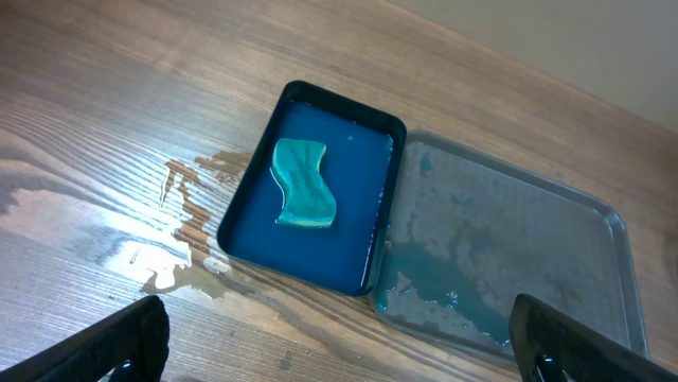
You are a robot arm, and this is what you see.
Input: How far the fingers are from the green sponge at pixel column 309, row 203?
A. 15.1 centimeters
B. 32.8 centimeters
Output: B
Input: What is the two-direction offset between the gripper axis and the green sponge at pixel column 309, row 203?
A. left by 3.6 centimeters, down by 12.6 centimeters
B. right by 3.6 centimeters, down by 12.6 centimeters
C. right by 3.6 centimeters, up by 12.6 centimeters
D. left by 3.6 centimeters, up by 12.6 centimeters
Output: A
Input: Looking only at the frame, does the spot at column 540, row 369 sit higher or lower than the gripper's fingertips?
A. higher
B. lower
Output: B
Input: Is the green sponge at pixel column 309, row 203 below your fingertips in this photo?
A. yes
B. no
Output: B
